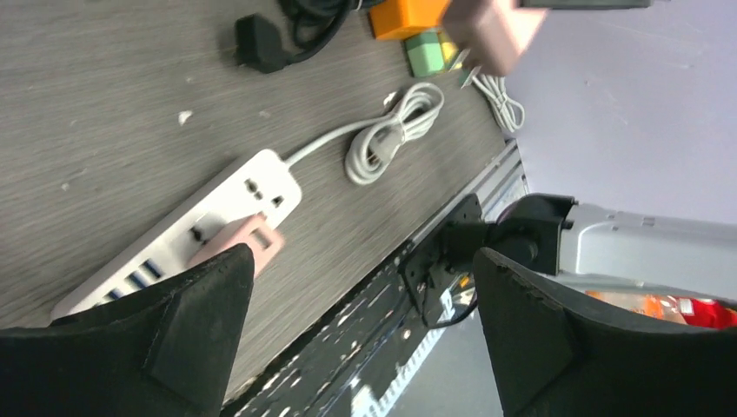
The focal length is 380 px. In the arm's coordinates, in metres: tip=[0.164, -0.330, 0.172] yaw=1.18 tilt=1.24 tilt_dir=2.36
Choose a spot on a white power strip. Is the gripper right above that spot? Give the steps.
White power strip: at (254, 187)
Going straight down, the gripper lands at: (192, 266)
Error right in the picture: about 0.025 m
Error up in the picture: about 0.055 m
Picture right, in the arm's axes = (cos(yaw), sin(yaw)) = (cos(1.18), sin(1.18)) = (0.381, 0.925)
Picture up, in the arm's axes = (-sin(yaw), cos(yaw)) = (-0.925, 0.381)
Move = error right * picture right + error up * picture up = 0.025 * (0.381, 0.925) + 0.055 * (-0.925, 0.381) = (-0.041, 0.044) m
New position = tip + move = (0.164, -0.330) + (-0.041, 0.044) = (0.123, -0.286) m
Length of the move = sqrt((-0.041)^2 + 0.044^2) = 0.060 m
Lined up (within 0.02 m)? 0.060 >= 0.02, so no
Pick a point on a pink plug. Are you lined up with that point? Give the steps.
Pink plug: at (247, 230)
Going straight down, the gripper lands at: (192, 266)
Error right in the picture: about -0.006 m, after correcting for the viewing angle (in raw pixels, the point is right of the landing spot)
Error up in the picture: about 0.017 m
Picture right, in the arm's axes = (cos(yaw), sin(yaw)) = (cos(1.18), sin(1.18)) = (0.381, 0.925)
Picture up, in the arm's axes = (-sin(yaw), cos(yaw)) = (-0.925, 0.381)
Move = error right * picture right + error up * picture up = -0.006 * (0.381, 0.925) + 0.017 * (-0.925, 0.381) = (-0.018, 0.001) m
New position = tip + move = (0.164, -0.330) + (-0.018, 0.001) = (0.146, -0.329) m
Length of the move = sqrt((-0.018)^2 + 0.001^2) = 0.018 m
Lined up (within 0.02 m)? 0.018 < 0.02, so yes
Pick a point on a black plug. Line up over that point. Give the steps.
Black plug: at (259, 52)
Going straight down, the gripper lands at: (192, 266)
Error right in the picture: about 0.012 m
Error up in the picture: about 0.144 m
Picture right, in the arm's axes = (cos(yaw), sin(yaw)) = (cos(1.18), sin(1.18)) = (0.381, 0.925)
Picture up, in the arm's axes = (-sin(yaw), cos(yaw)) = (-0.925, 0.381)
Move = error right * picture right + error up * picture up = 0.012 * (0.381, 0.925) + 0.144 * (-0.925, 0.381) = (-0.129, 0.066) m
New position = tip + move = (0.164, -0.330) + (-0.129, 0.066) = (0.035, -0.264) m
Length of the move = sqrt((-0.129)^2 + 0.066^2) = 0.145 m
Lined up to begin with (within 0.02 m)? 0.145 >= 0.02, so no
